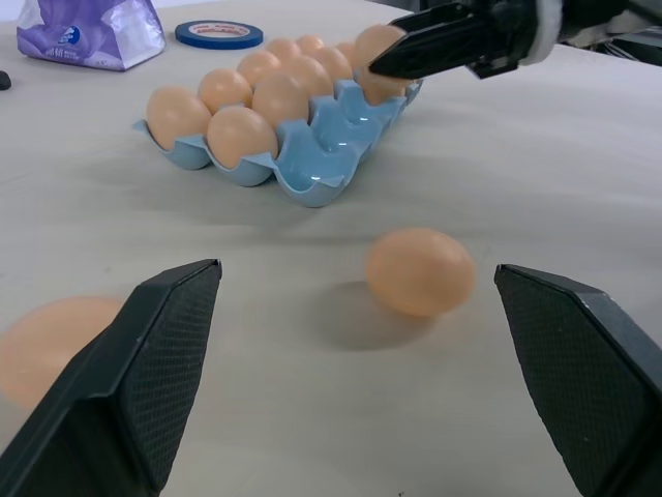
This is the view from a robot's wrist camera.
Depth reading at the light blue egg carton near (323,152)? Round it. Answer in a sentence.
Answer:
It's roughly 10 inches from the lens.
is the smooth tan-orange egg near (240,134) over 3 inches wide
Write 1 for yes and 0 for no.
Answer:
0
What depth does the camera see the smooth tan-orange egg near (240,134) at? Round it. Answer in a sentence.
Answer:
It's 9 inches away.
